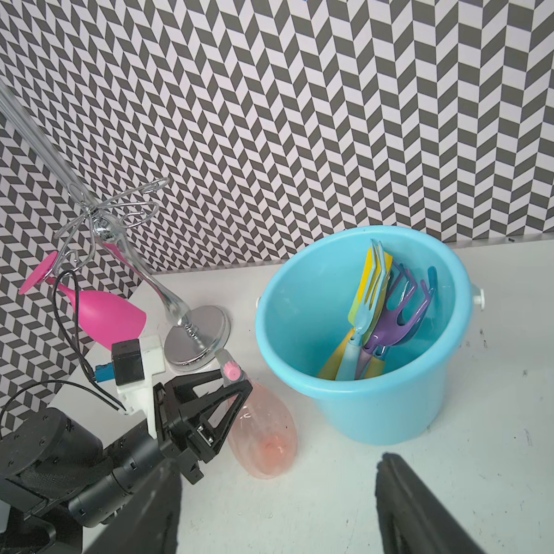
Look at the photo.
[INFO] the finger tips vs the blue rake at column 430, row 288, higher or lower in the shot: lower
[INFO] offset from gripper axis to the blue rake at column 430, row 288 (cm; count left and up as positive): -18, -7
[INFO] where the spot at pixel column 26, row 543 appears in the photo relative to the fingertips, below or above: below
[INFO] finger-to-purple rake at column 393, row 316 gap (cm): 31
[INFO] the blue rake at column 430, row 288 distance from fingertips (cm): 32
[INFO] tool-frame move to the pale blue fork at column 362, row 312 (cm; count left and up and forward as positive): -12, -11, 27
